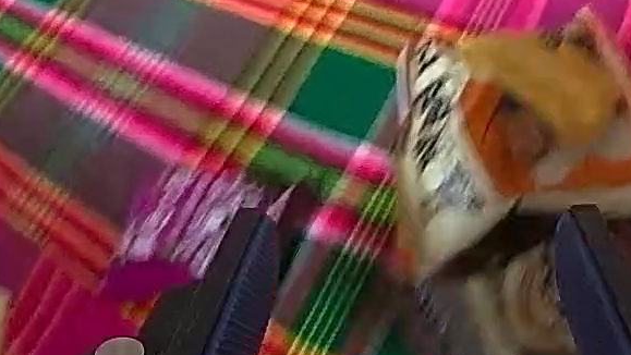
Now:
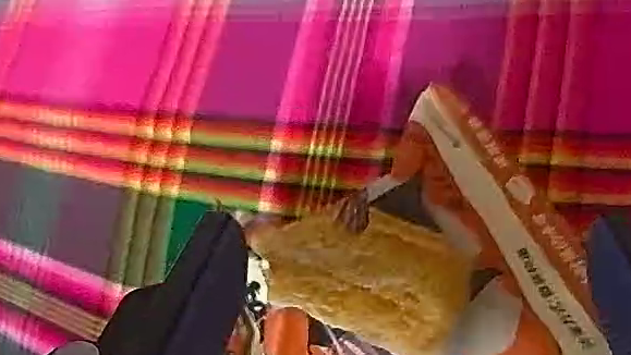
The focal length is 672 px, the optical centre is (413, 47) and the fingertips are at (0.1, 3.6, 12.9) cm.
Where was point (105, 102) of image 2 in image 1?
out of view
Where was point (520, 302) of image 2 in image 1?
out of view
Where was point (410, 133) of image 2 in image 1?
[573, 24]
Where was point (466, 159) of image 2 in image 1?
[609, 53]
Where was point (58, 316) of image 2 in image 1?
[163, 108]
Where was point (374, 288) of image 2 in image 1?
[555, 84]
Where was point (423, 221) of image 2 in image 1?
[592, 59]
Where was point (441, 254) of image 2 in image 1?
[600, 81]
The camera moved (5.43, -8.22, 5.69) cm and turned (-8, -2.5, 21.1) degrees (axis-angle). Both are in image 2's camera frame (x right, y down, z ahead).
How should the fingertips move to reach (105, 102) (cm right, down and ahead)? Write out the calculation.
Match in image 1: out of view, so can't triangulate
Depth by eye ≈ 25.9 cm
Right of the camera ≈ -12.9 cm
Down from the camera ≈ 2.3 cm
Offset = (right, down, depth) − fingertips = (-12.9, 2.3, 25.9) − (0.1, 3.6, 12.9) = (-13.0, -1.3, 13.0) cm
Between the fingers? no
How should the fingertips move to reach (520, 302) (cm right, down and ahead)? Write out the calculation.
Match in image 1: out of view, so can't triangulate
Depth by eye ≈ 13.5 cm
Right of the camera ≈ 2.3 cm
Down from the camera ≈ 5.4 cm
Offset = (right, down, depth) − fingertips = (2.3, 5.4, 13.5) − (0.1, 3.6, 12.9) = (2.2, 1.8, 0.6) cm
Between the fingers? no
